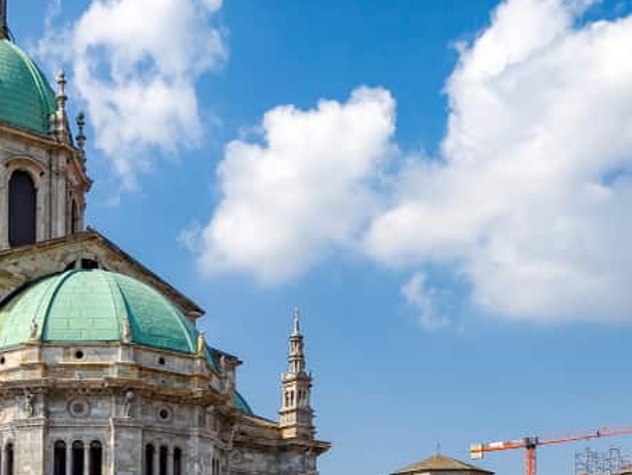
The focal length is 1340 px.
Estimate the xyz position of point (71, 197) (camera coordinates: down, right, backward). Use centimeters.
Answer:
(-203, -1217, -6660)

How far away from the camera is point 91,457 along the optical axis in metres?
50.0

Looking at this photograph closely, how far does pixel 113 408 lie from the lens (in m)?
50.0

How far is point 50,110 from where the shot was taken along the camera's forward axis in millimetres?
65470

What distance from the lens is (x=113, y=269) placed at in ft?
205

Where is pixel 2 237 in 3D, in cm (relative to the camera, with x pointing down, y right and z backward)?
(-3, -1445, -6122)

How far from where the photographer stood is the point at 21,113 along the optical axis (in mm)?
64107

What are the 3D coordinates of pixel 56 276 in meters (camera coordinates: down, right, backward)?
(1.58, -10.70, -54.85)

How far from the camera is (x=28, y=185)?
209 feet

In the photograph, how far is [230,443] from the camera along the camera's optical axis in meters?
58.0

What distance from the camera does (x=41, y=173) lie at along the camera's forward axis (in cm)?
6366

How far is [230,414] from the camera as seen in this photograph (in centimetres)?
5621
